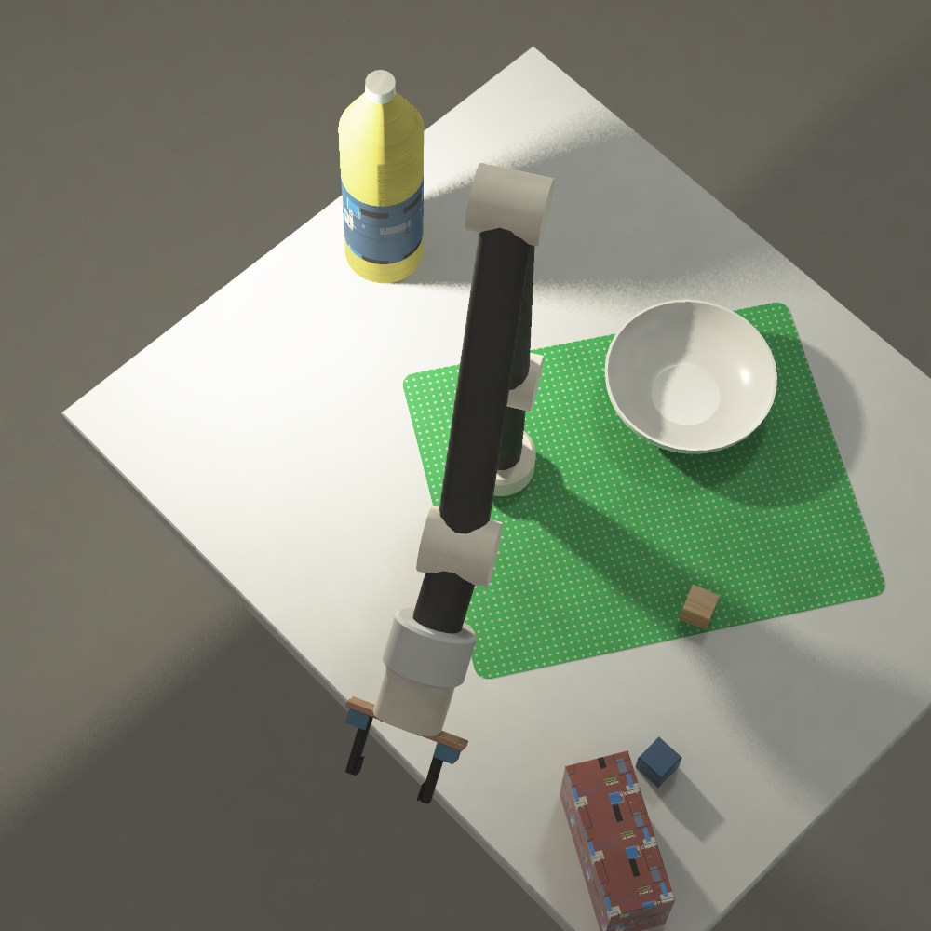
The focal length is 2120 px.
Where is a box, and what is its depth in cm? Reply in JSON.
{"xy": [615, 844], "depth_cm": 199.4}
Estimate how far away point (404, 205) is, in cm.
224.0
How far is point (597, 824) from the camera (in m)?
2.002
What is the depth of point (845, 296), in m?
3.384
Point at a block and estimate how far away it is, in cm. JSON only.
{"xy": [699, 607], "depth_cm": 216.9}
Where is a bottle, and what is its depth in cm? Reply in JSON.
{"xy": [382, 182], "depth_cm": 218.8}
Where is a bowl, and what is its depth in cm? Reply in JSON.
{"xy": [690, 376], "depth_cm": 231.8}
